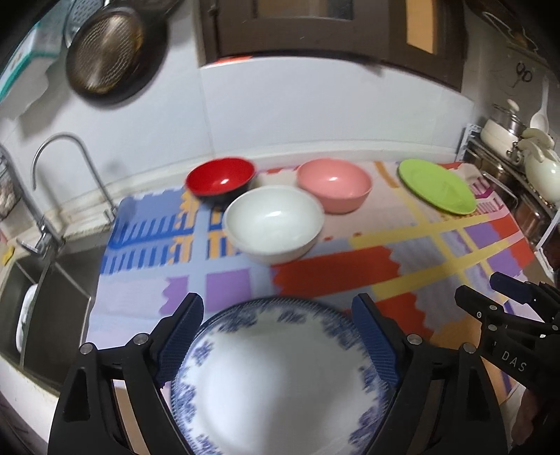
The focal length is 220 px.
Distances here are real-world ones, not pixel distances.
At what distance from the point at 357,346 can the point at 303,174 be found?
0.904 ft

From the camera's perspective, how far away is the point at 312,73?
0.310 meters

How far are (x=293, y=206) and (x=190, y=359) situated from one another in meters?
0.243

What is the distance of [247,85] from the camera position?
12.29 inches

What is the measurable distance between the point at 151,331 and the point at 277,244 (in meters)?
0.210

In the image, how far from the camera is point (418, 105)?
0.365 meters

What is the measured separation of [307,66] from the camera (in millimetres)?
298

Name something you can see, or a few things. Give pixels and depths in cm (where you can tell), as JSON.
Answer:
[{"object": "sink", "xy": [46, 298]}, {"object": "red bowl", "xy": [221, 179], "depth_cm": 37.6}, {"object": "green plate", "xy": [438, 186], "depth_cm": 39.9}, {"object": "pink bowl", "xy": [334, 184], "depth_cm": 37.2}, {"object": "white bowl", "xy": [273, 222], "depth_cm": 31.9}, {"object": "blue-and-white patterned plate", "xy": [280, 371], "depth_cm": 18.7}]

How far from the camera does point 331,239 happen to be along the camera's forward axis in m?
0.306

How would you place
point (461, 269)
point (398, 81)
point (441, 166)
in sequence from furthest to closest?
point (441, 166), point (398, 81), point (461, 269)

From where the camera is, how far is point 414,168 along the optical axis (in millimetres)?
432

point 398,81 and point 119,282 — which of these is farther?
point 398,81

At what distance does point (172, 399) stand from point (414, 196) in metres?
0.517

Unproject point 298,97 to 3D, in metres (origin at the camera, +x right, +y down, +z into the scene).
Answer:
(0.039, -0.267, 0.344)

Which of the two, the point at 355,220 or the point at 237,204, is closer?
the point at 237,204

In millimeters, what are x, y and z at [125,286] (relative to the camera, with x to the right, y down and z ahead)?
(-229, 74, 260)

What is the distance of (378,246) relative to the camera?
29.3 centimetres

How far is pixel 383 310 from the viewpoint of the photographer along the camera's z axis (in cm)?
22.5
